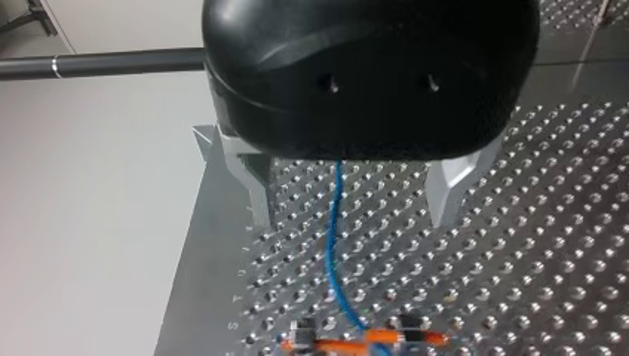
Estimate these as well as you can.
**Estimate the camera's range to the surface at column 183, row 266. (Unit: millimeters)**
334 mm or so.

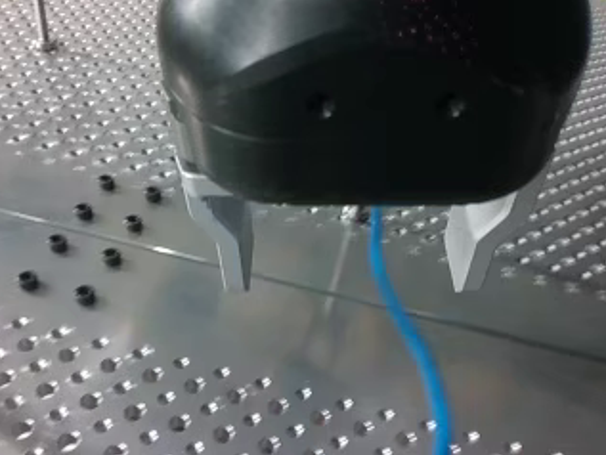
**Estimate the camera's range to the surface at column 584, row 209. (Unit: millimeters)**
433 mm or so.

